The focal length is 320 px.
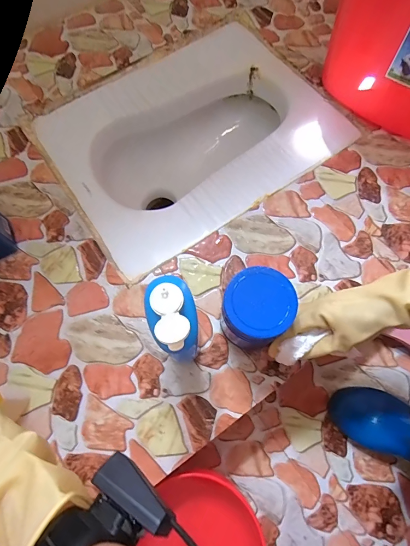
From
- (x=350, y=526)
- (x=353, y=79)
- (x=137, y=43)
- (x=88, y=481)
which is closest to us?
(x=88, y=481)

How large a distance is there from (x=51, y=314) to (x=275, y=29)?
0.762 metres

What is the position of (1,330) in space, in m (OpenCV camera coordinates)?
(-0.314, 0.088, 0.492)

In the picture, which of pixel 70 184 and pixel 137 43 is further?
pixel 137 43

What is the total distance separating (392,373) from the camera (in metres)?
0.590

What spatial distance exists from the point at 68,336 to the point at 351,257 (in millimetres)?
469

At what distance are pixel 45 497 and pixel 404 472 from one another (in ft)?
1.866

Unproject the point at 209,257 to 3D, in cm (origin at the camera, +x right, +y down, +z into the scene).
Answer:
(0.8, -2.6, 52.7)

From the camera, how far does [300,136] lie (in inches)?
24.90

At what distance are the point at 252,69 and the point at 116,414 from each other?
72.9cm

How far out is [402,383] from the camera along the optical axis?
1.910 feet

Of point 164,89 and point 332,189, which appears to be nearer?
point 332,189

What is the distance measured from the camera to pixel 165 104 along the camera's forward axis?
71.1cm

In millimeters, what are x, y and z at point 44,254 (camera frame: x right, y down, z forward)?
(-267, -30, 531)

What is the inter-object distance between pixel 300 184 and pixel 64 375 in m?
0.499

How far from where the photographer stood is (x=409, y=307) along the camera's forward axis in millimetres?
357

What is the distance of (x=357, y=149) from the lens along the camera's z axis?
1.962 feet

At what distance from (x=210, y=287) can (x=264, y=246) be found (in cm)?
11.5

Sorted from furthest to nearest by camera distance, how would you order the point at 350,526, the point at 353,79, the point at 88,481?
the point at 353,79 > the point at 350,526 > the point at 88,481

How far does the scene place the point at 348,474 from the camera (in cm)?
53.1

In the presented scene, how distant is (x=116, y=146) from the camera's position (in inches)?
27.79

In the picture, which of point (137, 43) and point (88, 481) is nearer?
point (88, 481)

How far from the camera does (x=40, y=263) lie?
0.527m
